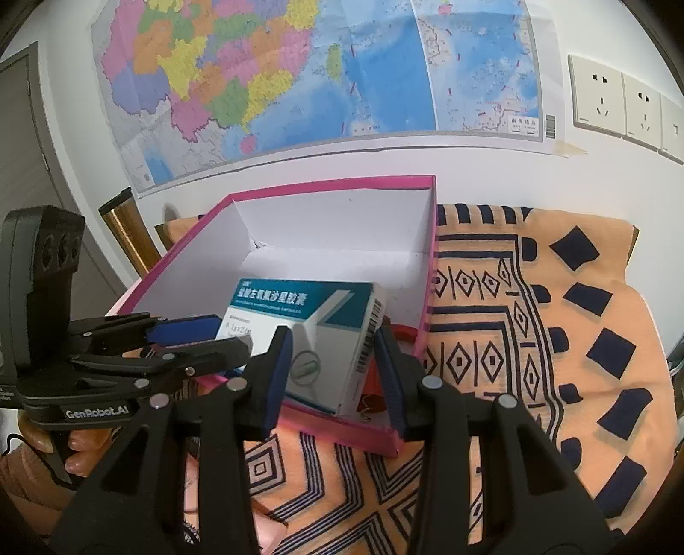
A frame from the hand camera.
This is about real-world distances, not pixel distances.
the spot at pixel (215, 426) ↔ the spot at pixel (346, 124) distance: 12.8in
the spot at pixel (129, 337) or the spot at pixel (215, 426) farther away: The spot at pixel (129, 337)
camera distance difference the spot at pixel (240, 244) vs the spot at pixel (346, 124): 4.1in
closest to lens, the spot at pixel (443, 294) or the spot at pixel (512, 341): The spot at pixel (512, 341)
